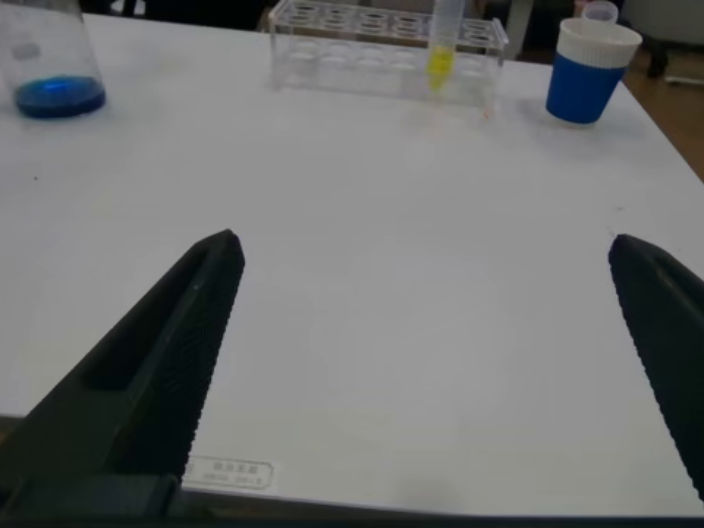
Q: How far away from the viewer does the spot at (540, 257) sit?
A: 33.5 centimetres
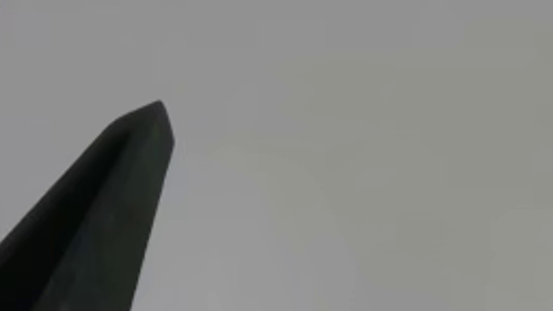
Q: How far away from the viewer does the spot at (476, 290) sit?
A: 26.2 centimetres
